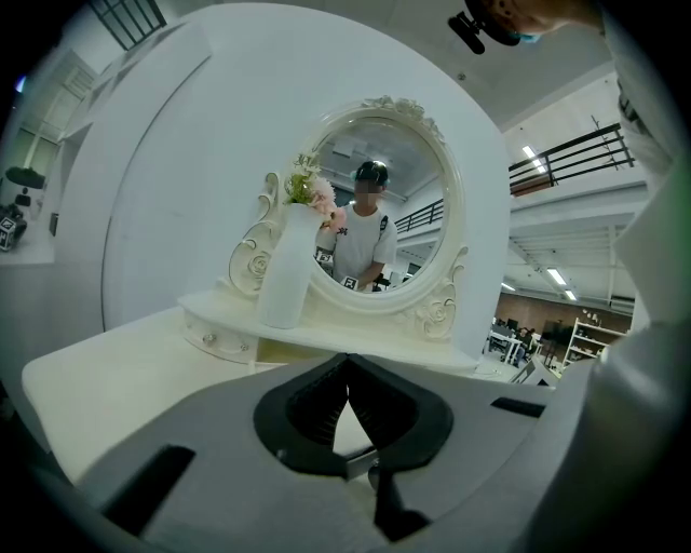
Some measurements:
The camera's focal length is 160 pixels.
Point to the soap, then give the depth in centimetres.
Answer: not in this picture
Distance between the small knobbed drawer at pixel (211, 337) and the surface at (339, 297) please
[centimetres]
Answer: 28.3
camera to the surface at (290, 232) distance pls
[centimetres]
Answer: 29.8
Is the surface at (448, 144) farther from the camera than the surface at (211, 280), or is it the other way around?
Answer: surface at (448, 144)
